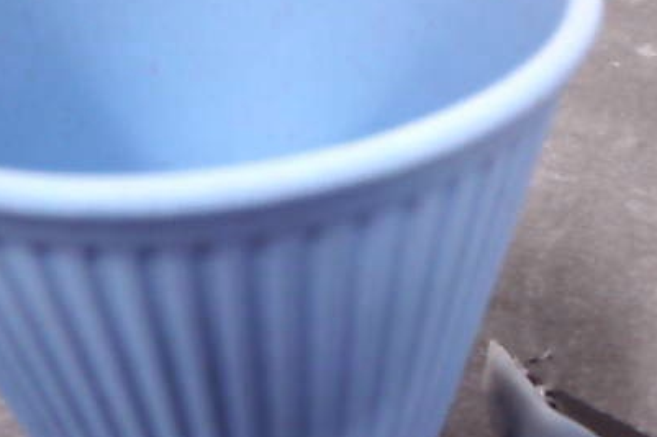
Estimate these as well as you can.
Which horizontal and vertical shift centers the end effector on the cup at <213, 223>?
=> Left: 0.002 meters, up: 0.054 meters.
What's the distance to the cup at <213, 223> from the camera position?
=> 0.055 meters.
